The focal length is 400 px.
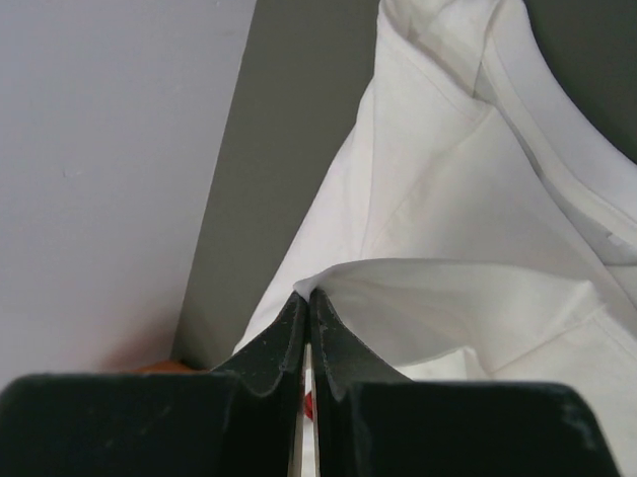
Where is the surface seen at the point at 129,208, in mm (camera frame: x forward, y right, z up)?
(496, -237, 38)

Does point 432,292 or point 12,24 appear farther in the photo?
point 12,24

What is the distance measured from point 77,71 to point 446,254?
0.341 m

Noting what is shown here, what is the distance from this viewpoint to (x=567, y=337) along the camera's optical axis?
0.211 meters

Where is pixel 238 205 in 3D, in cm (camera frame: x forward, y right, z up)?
(49.3, -9.8, 4.1)

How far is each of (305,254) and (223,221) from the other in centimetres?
18.6

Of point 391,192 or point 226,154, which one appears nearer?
point 391,192

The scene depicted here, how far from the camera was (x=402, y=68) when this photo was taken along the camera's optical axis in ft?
0.837

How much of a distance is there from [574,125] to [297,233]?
26.1 cm

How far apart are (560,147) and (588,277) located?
6.8 cm

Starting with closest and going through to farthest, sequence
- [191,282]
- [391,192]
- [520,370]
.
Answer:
[520,370] → [391,192] → [191,282]

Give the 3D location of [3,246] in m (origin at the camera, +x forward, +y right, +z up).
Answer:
(0.437, -0.350, -0.009)

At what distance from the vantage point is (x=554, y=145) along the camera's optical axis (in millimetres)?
198

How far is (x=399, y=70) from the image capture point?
0.257 metres

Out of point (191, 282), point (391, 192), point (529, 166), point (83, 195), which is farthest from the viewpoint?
point (191, 282)

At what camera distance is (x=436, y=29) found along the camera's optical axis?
0.776 feet

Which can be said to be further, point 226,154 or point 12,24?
point 226,154

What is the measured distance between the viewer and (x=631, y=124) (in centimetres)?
17.9

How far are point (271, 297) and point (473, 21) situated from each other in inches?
13.50

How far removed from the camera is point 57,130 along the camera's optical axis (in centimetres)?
37.1

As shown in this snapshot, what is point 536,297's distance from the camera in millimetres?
214

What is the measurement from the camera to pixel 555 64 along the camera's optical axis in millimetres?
198
